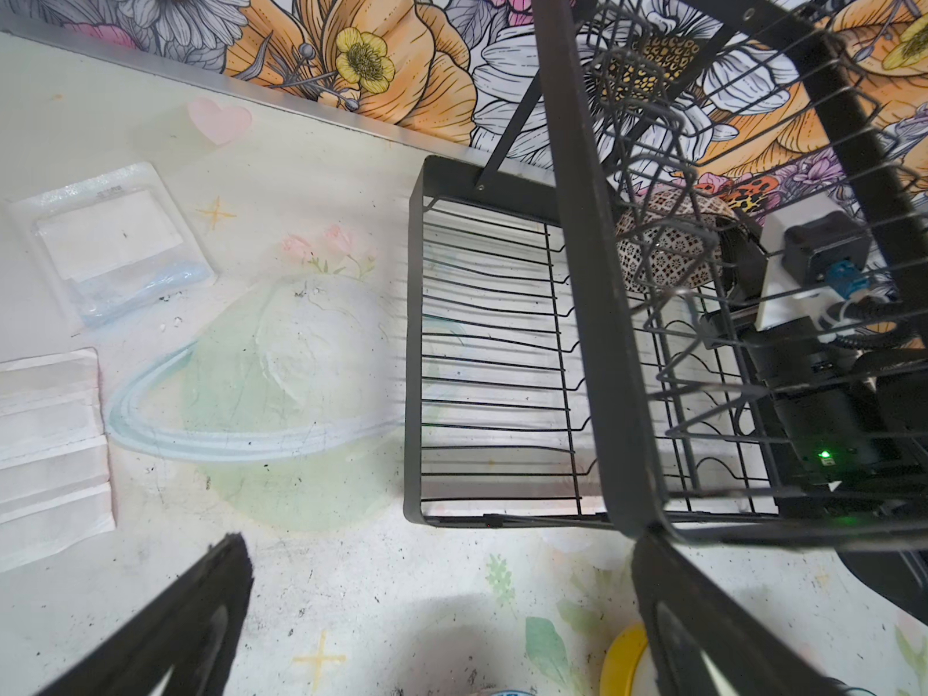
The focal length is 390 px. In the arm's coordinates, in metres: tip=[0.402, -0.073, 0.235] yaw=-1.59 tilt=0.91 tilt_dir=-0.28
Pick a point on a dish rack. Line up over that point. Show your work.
Dish rack: at (602, 404)
Going straight down, the gripper lands at: (340, 530)
Error right in the picture ~ 0.051 m
Error up in the picture ~ 0.039 m
Picture right, in the arm's axes = (cos(yaw), sin(yaw)) = (cos(-1.59), sin(-1.59)) = (-0.019, -1.000)
Picture up, in the arm's axes = (-sin(yaw), cos(yaw)) = (1.000, -0.019)
Move = error right * picture right + error up * picture up = 0.051 * (-0.019, -1.000) + 0.039 * (1.000, -0.019) = (0.038, -0.052) m
Target = tip + move = (0.402, -0.073) + (0.038, -0.052) = (0.440, -0.125) m
Distance to move = sqrt(0.038**2 + (-0.052)**2) = 0.064 m
Already lined up (within 0.02 m)? 0.064 >= 0.02, so no
